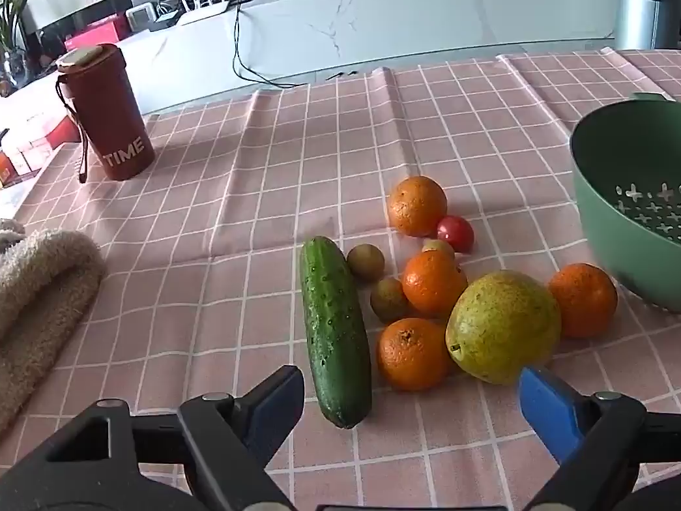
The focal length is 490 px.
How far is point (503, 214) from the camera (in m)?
0.39
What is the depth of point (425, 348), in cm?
26.6
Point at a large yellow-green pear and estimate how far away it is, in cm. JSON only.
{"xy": [501, 326], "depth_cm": 24.3}
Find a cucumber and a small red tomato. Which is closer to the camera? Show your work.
Cucumber: at (336, 330), depth ~ 27.7 cm
Small red tomato: at (455, 233), depth ~ 35.0 cm
Depths: 27.7 < 35.0
Answer: cucumber
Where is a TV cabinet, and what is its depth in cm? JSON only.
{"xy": [408, 12], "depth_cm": 160.5}
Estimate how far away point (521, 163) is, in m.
0.44
